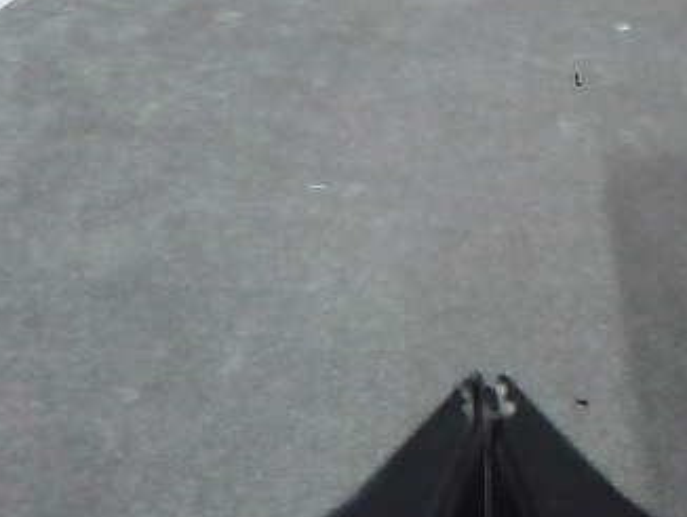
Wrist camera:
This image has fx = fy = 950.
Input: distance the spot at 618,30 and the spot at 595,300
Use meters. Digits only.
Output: 0.267
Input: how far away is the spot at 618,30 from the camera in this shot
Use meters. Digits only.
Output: 0.545
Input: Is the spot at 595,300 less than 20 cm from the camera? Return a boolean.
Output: false
